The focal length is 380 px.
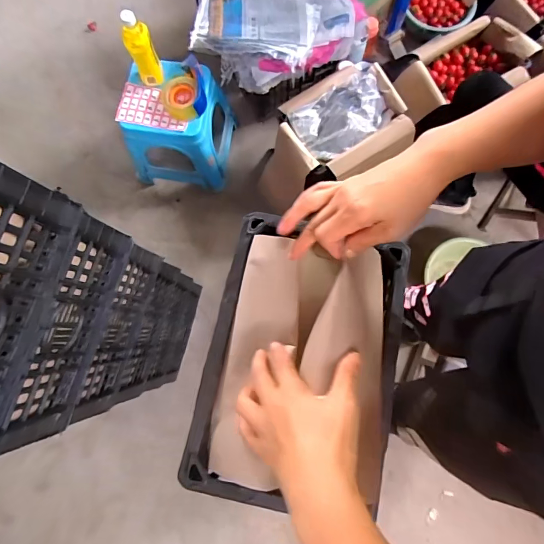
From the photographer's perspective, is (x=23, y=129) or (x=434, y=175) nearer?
(x=434, y=175)

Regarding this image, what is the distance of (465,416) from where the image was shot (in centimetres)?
43.5

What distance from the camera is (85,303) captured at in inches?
22.22

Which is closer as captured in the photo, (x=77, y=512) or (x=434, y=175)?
(x=434, y=175)

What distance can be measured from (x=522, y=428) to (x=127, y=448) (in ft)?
3.745

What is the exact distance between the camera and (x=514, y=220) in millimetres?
1226

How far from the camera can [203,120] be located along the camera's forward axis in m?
1.088

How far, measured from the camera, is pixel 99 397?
0.687 meters

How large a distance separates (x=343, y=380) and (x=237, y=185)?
1082mm

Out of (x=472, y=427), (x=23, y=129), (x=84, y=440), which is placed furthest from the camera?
(x=23, y=129)

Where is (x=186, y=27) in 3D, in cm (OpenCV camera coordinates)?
(-32.2, -92.3, 141.5)

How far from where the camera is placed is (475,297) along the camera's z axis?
463 mm

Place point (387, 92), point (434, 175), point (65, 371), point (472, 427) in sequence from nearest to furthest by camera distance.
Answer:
point (434, 175) → point (472, 427) → point (65, 371) → point (387, 92)

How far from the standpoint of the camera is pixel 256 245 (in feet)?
1.462

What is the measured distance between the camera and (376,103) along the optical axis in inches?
40.35

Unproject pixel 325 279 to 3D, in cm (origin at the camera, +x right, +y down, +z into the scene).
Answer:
(6.7, 0.9, 47.4)

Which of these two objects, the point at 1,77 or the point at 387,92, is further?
the point at 1,77

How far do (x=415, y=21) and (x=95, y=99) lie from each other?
1.179m

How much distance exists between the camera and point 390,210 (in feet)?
1.078

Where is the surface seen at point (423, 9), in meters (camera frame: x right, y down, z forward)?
(0.549, -0.947, 1.333)

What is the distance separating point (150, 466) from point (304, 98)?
46.06 inches

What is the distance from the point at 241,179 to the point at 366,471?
1103 millimetres

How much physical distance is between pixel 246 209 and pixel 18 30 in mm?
1069
